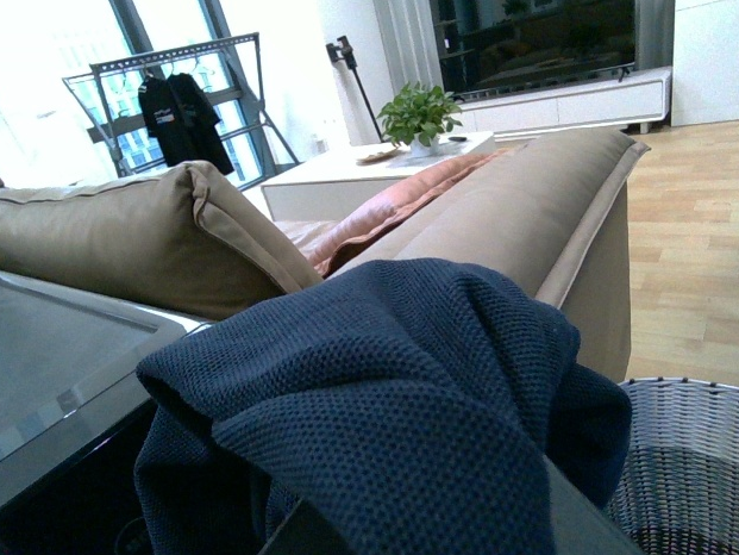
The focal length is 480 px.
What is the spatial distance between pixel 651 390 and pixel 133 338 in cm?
71.5

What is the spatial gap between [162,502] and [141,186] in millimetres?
605

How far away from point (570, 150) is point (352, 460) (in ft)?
3.036

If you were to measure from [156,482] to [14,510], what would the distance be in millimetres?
106

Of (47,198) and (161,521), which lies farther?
(47,198)

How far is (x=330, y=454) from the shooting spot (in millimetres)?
61

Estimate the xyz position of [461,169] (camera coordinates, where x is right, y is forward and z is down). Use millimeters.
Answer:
(207, 1073, -243)

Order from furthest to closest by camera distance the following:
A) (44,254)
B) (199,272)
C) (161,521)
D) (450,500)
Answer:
1. (44,254)
2. (199,272)
3. (161,521)
4. (450,500)

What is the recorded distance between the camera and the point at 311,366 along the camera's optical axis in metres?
0.067

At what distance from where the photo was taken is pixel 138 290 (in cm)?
68.1

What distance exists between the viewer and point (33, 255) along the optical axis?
2.654ft

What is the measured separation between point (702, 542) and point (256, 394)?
3.054ft

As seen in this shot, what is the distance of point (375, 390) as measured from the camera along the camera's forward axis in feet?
0.208

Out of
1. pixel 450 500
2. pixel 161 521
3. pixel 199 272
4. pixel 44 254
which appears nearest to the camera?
pixel 450 500

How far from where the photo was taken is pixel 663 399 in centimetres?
69.7

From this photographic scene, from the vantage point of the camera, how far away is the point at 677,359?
54.11 inches

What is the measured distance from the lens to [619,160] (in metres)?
0.921

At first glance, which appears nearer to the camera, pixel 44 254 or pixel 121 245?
pixel 121 245

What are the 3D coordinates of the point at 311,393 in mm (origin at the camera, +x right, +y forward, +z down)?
(-8, 65, 16)

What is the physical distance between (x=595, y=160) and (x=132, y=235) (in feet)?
2.578

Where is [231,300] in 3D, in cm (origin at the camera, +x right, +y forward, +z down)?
(-19.5, 67.0, 3.3)

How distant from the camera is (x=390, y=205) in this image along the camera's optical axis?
3.140ft
